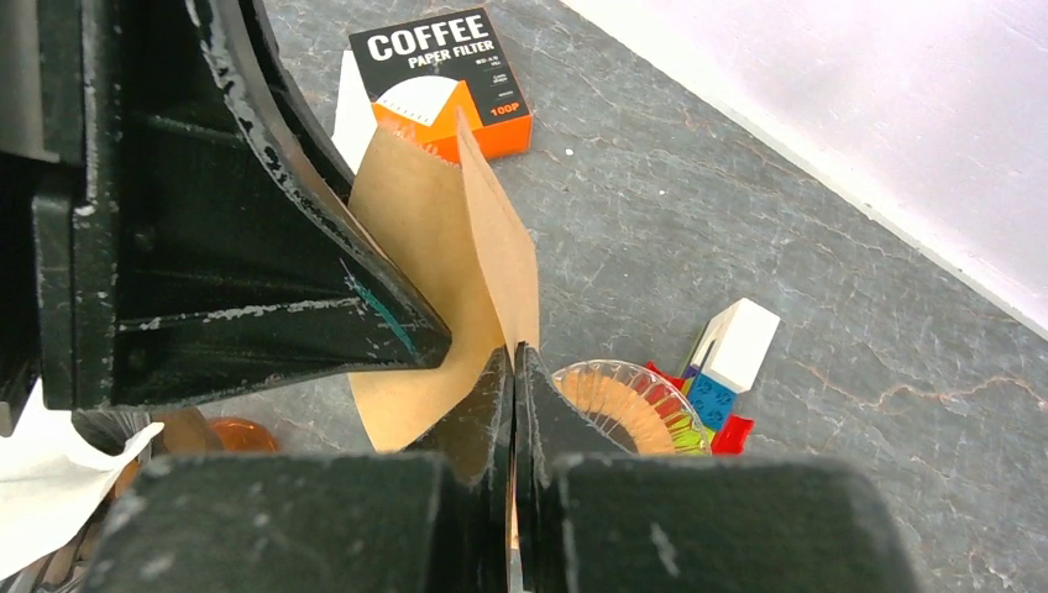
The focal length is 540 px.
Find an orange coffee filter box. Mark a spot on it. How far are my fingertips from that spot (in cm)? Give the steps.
Where the fingertips would meet: pixel (515, 358), depth ≈ 15.0 cm
Orange coffee filter box: pixel (434, 71), depth ≈ 47.2 cm
Forward = object depth - fingertip depth = 47.2 - 15.0 = 32.2 cm
Right of the fingertips ≈ -7.6 cm
Down from the fingertips ≈ -21.8 cm
Total distance = √(forward² + right² + down²) = √(32.2² + (-7.6)² + (-21.8)²) = 39.6 cm
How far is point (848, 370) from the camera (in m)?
0.48
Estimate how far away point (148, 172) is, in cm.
9.4
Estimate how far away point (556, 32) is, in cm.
57.2
